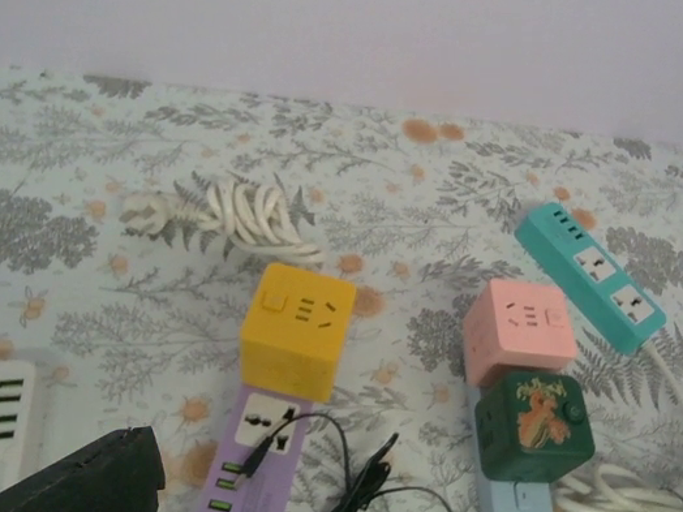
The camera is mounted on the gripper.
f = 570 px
Q1. From the camera's view, does putting your hand on the left side of the yellow cube seen at column 299, row 328 and pushing move the yellow cube seen at column 299, row 328 toward the dark green cube socket seen at column 533, row 424?
A1. yes

Q2. Would nudging the yellow cube seen at column 299, row 328 rightward in the camera's view give it more room from the dark green cube socket seen at column 533, row 424?
A2. no

Q3. Scanning upward from the bottom edge of the image, which of the dark green cube socket seen at column 533, row 424 or the yellow cube seen at column 299, row 328 do you hit first?
A3. the dark green cube socket

